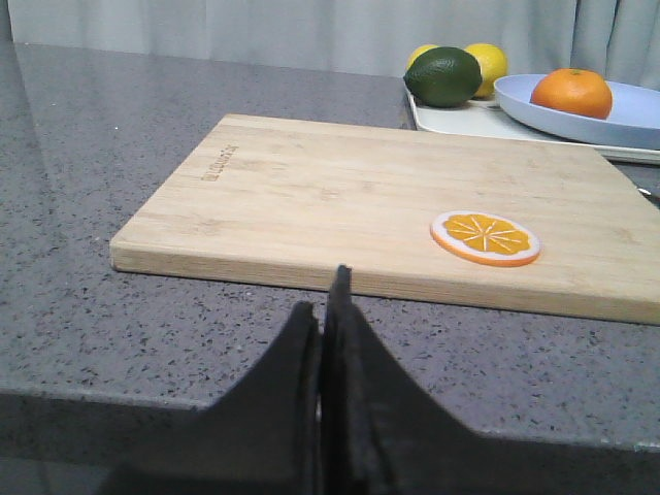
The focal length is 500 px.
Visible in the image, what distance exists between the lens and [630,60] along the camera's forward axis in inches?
28.45

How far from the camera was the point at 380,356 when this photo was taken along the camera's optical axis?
0.297 ft

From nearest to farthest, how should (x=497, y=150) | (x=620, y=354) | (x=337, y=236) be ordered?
(x=620, y=354) → (x=337, y=236) → (x=497, y=150)

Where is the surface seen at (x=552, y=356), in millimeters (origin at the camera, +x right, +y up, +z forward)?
(98, -58, 225)

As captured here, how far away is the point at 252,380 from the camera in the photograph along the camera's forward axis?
8.2 cm

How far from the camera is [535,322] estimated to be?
0.246m

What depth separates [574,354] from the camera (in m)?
0.227

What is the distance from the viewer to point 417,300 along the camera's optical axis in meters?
0.253

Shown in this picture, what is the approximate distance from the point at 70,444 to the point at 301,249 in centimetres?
12.9

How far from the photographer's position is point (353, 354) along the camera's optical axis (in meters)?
0.090

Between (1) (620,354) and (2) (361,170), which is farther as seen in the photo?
(2) (361,170)

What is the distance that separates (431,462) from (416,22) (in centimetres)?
73.2

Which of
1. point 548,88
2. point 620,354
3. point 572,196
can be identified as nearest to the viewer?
point 620,354

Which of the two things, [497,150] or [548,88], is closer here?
[497,150]

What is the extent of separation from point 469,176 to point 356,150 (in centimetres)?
9.0

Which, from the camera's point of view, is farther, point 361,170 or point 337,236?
point 361,170

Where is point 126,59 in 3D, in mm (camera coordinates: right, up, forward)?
(-288, 233, 718)

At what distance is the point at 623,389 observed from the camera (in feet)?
0.688

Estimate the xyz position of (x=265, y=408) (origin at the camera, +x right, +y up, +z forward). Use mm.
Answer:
(-9, -26, 72)

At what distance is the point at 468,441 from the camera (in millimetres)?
67

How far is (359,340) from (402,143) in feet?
1.122

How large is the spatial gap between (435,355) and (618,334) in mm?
94

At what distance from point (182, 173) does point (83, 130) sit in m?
0.165
